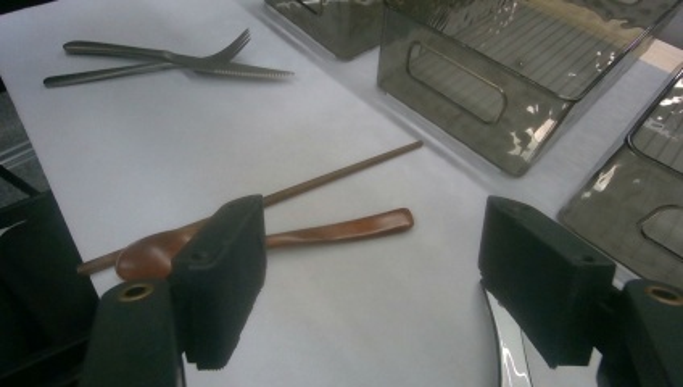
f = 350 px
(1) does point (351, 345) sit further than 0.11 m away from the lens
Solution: Yes
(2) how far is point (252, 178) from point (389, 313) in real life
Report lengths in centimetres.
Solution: About 13.7 cm
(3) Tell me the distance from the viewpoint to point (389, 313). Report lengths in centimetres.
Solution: About 20.6 cm
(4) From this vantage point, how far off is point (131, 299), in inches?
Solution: About 2.4 in
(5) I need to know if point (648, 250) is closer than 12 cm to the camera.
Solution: No
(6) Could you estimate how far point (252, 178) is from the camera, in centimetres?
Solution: About 26.1 cm
